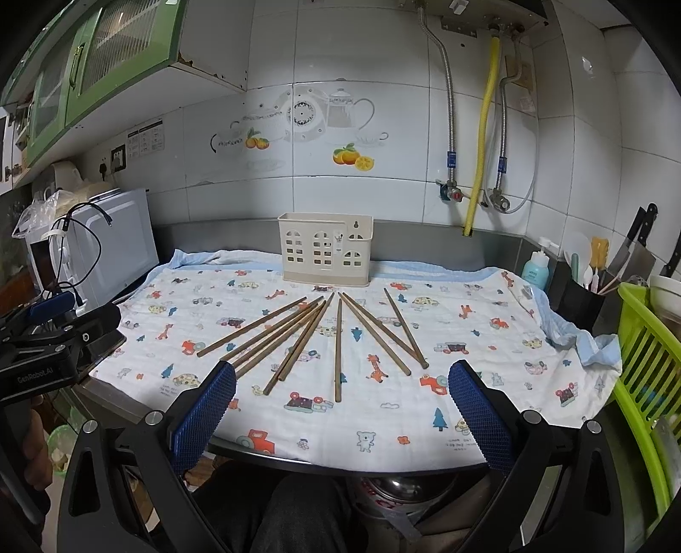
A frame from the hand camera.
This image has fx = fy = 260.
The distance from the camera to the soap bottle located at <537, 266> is 47.6 centimetres.
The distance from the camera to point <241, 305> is 49.3 centimetres.
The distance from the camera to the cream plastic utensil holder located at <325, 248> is 52.9 centimetres.
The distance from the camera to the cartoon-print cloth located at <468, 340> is 39.9 centimetres.
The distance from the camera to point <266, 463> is 23.5 centimetres.
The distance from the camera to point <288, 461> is 23.0 centimetres.
